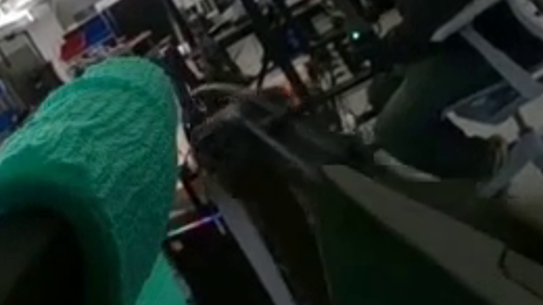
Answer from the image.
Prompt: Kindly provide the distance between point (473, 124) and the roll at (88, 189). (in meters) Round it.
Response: ~2.65 m

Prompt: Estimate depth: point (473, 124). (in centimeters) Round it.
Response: ~263 cm

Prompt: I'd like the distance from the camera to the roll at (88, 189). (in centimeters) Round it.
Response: ~8 cm

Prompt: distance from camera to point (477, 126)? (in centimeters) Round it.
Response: ~265 cm

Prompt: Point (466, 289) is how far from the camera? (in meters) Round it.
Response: ~0.07 m

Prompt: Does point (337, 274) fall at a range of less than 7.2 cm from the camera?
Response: No

